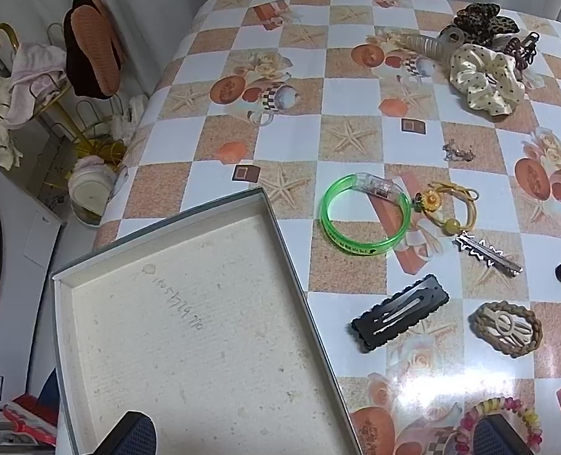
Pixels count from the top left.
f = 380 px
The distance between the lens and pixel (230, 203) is 0.315 meters.
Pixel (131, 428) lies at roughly 0.089 meters from the camera.
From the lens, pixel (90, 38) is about 0.666 meters away.
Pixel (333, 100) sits 0.405 meters from the camera.
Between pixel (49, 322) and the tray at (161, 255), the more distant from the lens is pixel (49, 322).
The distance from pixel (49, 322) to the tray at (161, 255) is 0.866 meters.
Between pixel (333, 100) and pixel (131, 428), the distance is 0.386 meters.
